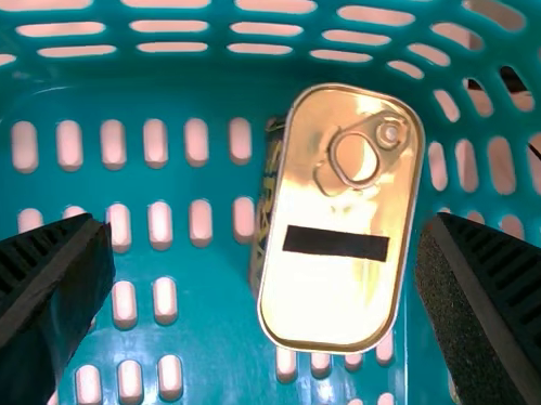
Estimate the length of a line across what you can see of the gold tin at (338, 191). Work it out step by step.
Actual size ≈ 10.0 cm
Edge pixels: (319, 350), (352, 87)
Size in pixels = √((352 - 319)² + (350 - 87)²) = 265 px
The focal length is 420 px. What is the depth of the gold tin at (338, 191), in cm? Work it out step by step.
Depth = focal length × actual size / size in pixels = 420 × 10.0 / 265 = 15.8 cm
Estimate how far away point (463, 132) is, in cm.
18.3
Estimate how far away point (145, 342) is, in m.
0.191
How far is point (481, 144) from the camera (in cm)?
17.6
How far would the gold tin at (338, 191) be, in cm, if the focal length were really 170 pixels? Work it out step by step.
Depth = focal length × actual size / size in pixels = 170 × 10.0 / 265 = 6.4 cm
